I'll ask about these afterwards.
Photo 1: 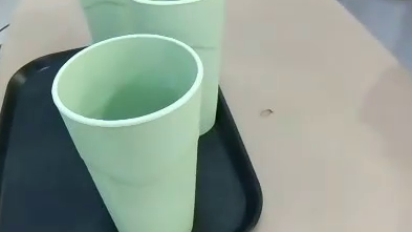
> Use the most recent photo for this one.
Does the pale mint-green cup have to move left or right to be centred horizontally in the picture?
right
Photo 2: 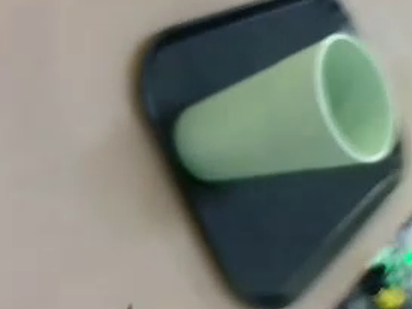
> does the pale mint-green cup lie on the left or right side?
right
